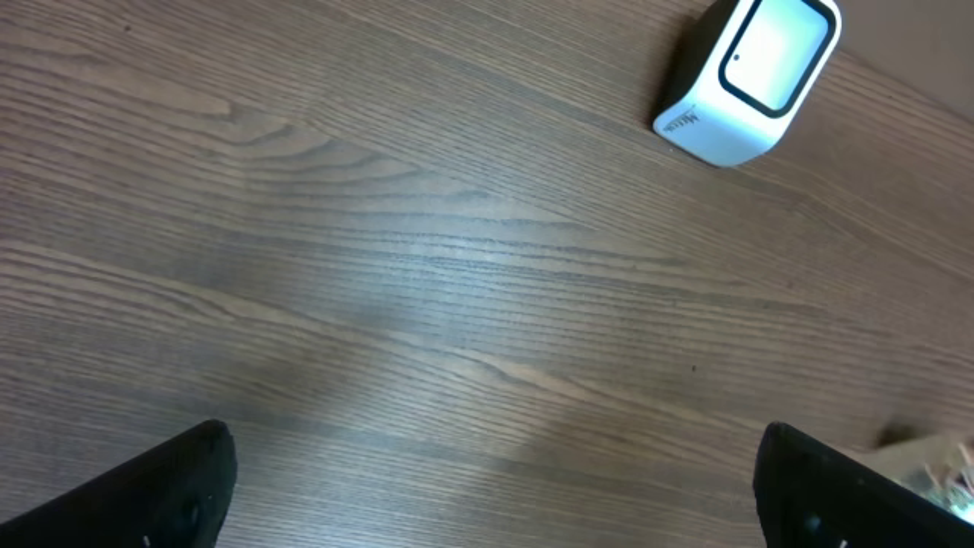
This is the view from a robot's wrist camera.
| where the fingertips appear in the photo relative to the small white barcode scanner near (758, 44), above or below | below |
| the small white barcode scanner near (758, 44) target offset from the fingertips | 7.8 inches right, then 2.6 inches up, then 13.0 inches forward |
